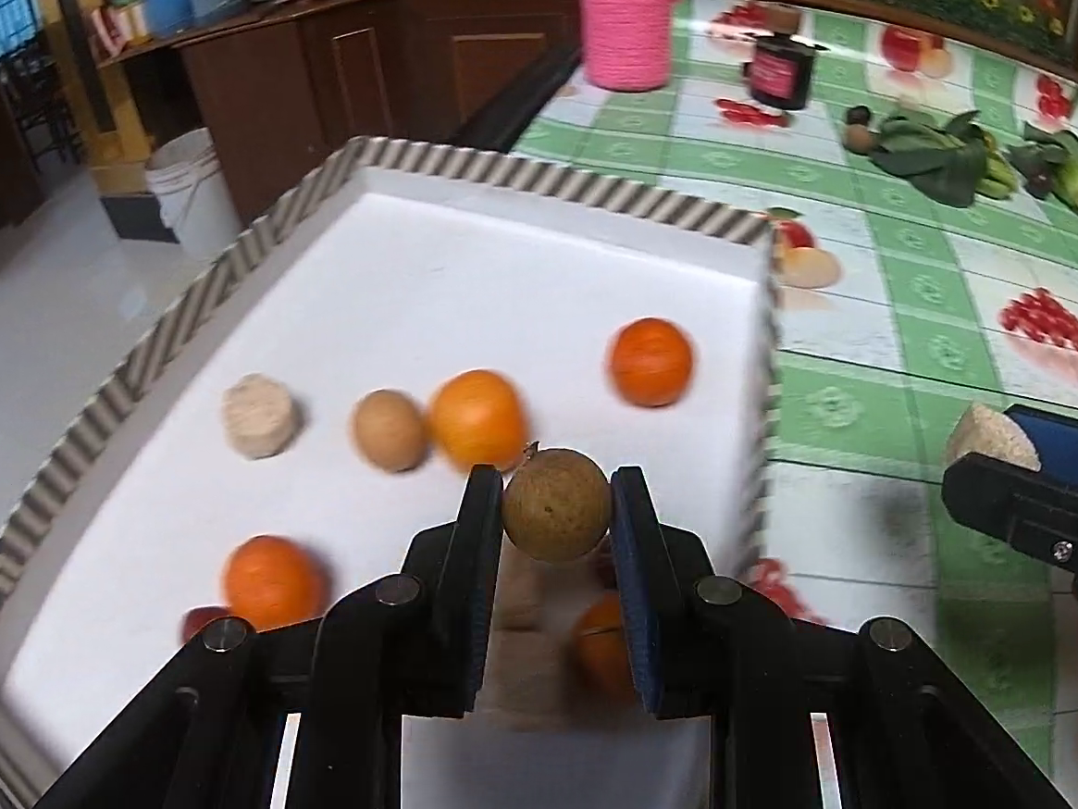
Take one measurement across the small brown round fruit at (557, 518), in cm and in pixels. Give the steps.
Actual size ≈ 2.4 cm
Edge pixels: (557, 448), (557, 565)
Size in pixels = 565 − 448 = 117 px
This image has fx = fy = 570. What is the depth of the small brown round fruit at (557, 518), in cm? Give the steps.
Depth = focal length × actual size ÷ size in pixels = 570 × 2.4 ÷ 117 = 11.7 cm
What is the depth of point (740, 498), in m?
0.173
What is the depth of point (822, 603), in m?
0.158
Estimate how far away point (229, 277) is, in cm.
21.7
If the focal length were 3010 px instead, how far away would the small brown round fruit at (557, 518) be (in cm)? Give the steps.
Depth = focal length × actual size ÷ size in pixels = 3010 × 2.4 ÷ 117 = 61.7 cm
